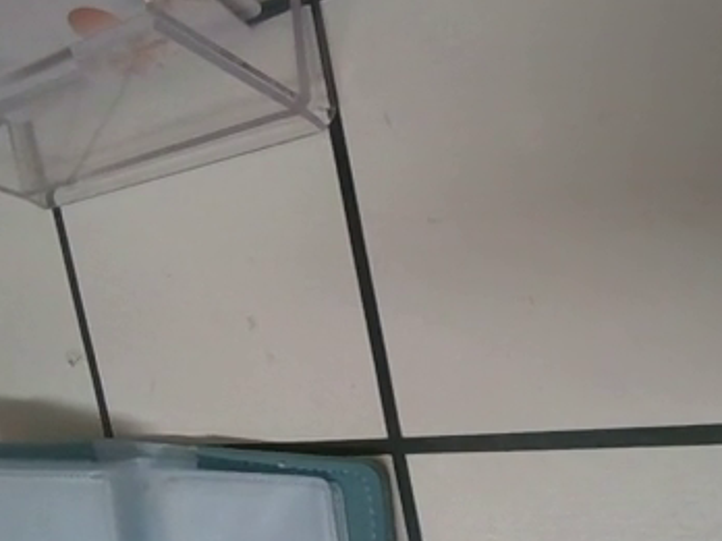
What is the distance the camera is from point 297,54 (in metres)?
0.183

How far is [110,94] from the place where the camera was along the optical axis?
0.713 ft

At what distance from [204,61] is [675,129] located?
4.30 inches

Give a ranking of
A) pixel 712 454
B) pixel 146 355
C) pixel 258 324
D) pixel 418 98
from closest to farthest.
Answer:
pixel 712 454
pixel 418 98
pixel 258 324
pixel 146 355

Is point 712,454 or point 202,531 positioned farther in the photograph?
point 202,531

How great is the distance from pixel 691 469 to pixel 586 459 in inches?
0.80

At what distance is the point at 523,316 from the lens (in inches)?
6.37

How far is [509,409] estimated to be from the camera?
0.544 feet

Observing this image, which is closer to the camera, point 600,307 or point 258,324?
point 600,307

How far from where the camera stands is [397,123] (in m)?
0.173

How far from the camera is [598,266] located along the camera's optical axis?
0.152 metres

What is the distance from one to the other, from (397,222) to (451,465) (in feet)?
0.176

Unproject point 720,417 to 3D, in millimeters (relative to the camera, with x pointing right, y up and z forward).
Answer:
(65, -26, 142)

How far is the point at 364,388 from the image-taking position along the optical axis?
186 millimetres

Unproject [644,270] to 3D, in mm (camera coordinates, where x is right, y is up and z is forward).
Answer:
(52, 0, 148)

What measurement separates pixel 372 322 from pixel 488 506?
48 millimetres

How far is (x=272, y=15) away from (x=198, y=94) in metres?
0.029

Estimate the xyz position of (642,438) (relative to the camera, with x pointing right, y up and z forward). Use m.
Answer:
(0.053, -0.032, 0.151)

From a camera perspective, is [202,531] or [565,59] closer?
[565,59]

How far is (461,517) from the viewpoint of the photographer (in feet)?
0.575

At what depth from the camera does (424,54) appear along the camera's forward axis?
6.61 inches

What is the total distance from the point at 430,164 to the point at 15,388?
16.5 cm

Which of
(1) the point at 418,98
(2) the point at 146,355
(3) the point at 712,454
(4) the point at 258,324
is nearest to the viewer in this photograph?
(3) the point at 712,454
